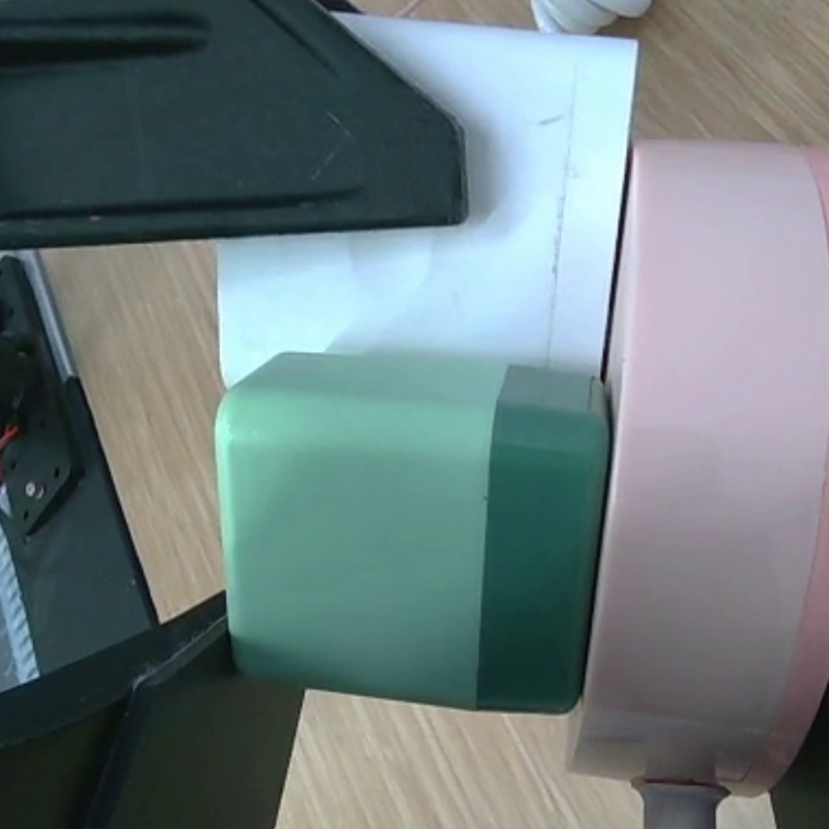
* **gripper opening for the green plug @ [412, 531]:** 45 mm.
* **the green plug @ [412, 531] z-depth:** 99 mm.
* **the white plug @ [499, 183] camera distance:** 109 mm.
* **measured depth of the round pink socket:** 93 mm.
